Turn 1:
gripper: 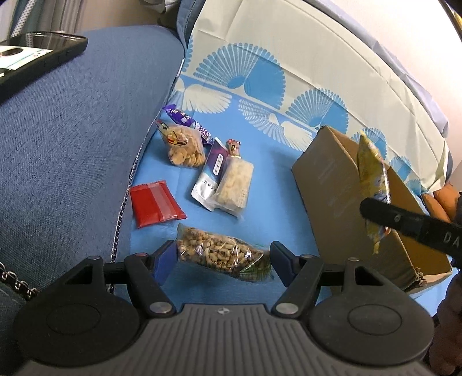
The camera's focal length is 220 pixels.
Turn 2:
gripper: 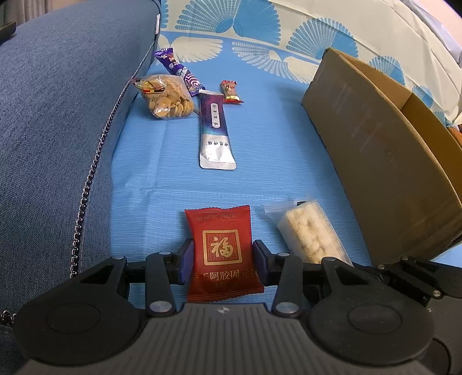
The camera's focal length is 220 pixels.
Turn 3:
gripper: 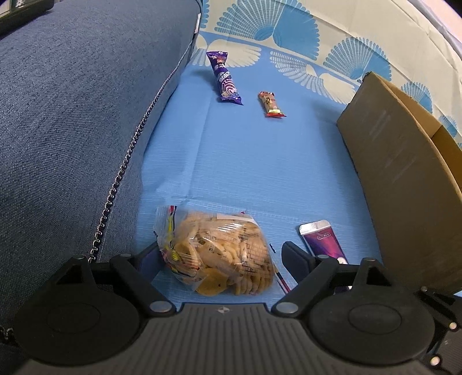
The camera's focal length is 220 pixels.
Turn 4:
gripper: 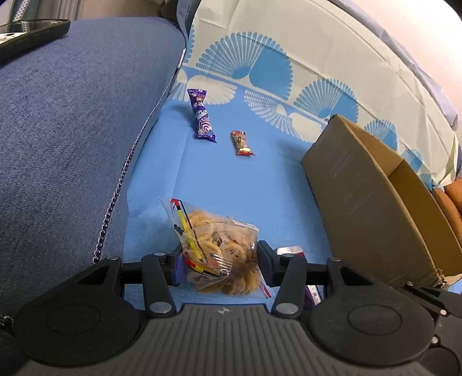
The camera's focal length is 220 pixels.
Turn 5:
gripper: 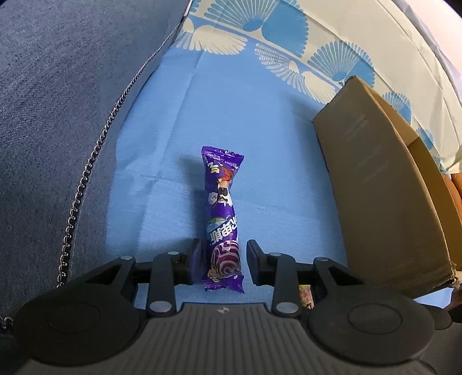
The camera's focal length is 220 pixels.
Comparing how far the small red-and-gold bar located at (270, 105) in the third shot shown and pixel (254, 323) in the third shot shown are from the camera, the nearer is pixel (254, 323) in the third shot shown.
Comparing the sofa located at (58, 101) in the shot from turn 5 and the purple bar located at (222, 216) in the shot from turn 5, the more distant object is the purple bar.
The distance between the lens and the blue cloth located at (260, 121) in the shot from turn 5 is 304 mm.
